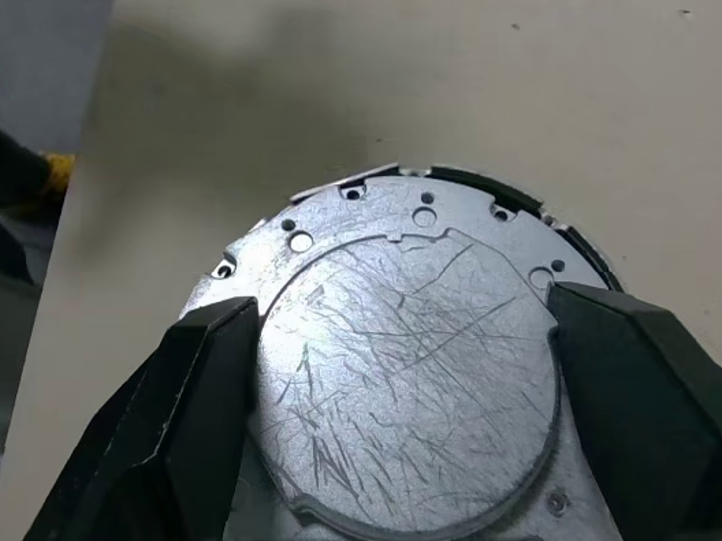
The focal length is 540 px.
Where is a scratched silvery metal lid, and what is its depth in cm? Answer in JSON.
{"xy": [405, 421], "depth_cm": 8.9}
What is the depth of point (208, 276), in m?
0.105
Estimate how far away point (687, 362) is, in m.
0.068
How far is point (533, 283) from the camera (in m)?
0.100
